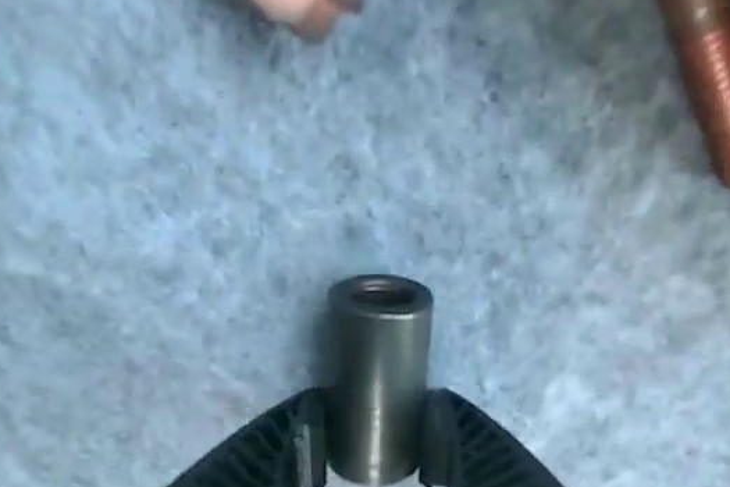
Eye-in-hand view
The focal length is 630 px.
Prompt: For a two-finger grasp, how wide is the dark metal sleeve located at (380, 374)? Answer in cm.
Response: Approximately 1.6 centimetres.

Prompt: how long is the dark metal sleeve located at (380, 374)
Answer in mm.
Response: My estimate is 37 millimetres.

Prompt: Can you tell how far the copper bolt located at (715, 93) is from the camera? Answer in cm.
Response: About 9.1 centimetres from the camera.

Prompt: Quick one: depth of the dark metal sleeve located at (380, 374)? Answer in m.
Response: Roughly 0.102 metres from the viewpoint.

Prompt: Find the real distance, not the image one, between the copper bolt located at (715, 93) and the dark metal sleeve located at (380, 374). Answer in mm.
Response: My estimate is 66 millimetres.

